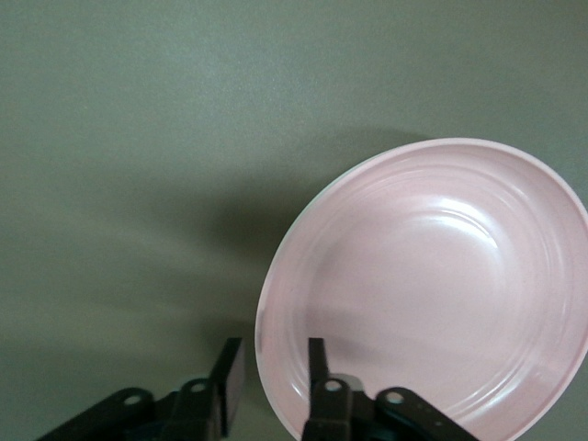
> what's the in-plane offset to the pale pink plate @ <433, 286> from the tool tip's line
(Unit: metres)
right by 0.090 m, then up by 0.023 m
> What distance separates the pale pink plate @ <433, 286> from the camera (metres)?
0.207 m
